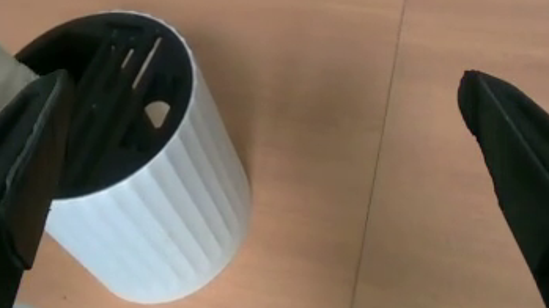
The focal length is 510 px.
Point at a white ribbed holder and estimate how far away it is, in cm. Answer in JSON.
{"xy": [156, 200], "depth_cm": 32.4}
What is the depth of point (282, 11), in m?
0.63
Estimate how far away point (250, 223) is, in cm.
47.2
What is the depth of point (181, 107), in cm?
32.5
